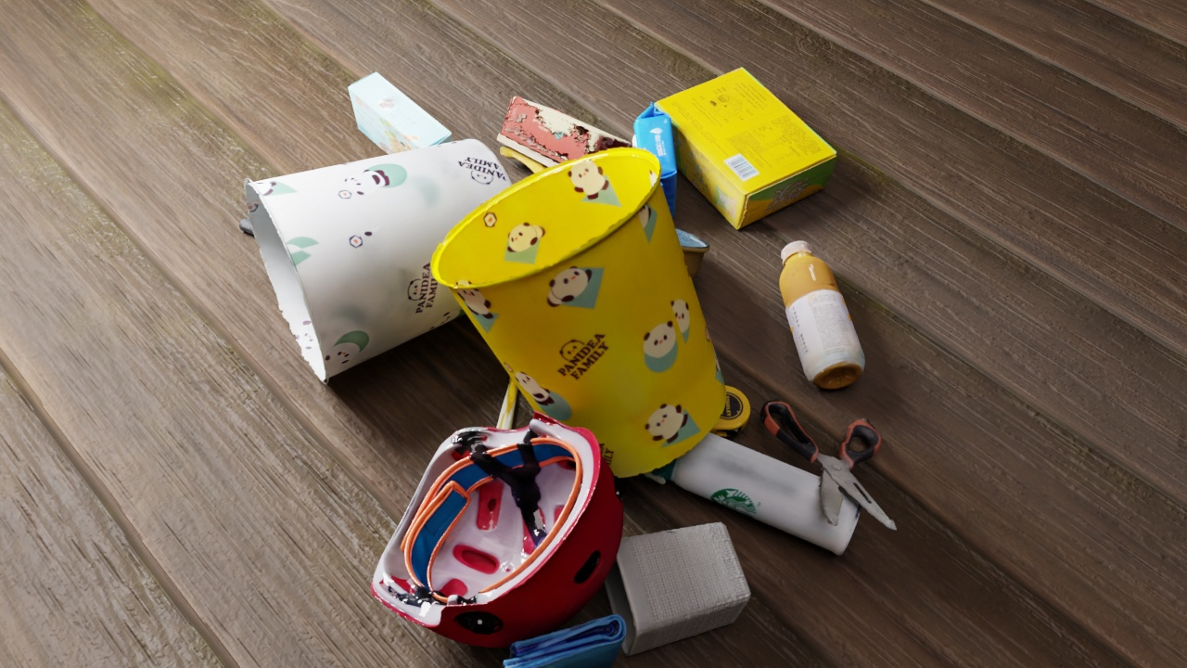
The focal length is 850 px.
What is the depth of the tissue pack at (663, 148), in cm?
111.4
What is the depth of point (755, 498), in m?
0.83
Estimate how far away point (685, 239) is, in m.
1.01
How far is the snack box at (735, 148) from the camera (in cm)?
115.8
